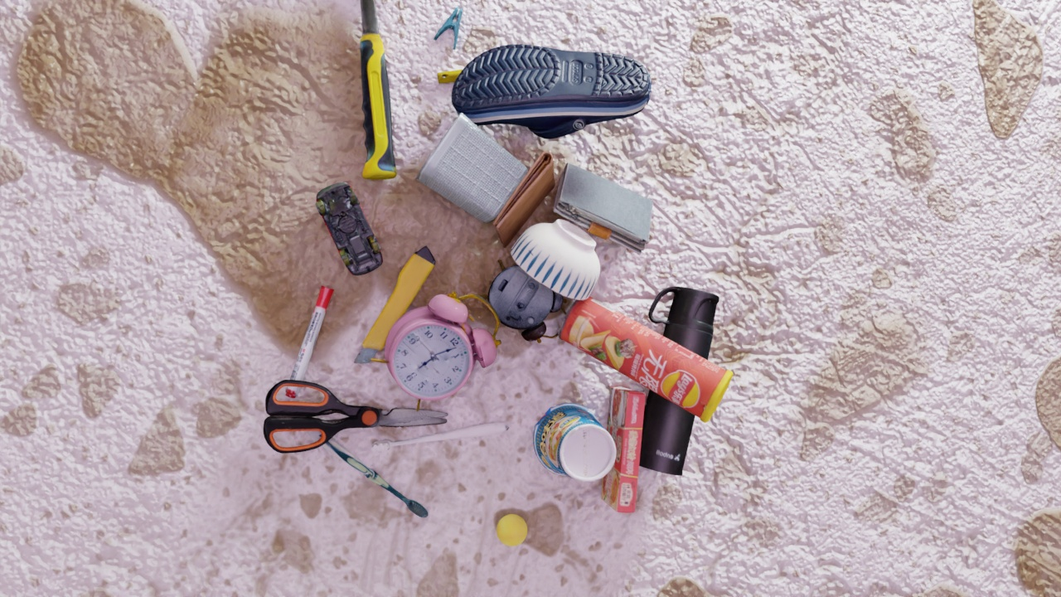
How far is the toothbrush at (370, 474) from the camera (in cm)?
96.6
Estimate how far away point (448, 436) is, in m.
0.976
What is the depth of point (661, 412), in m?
0.981
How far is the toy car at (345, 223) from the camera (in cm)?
95.5
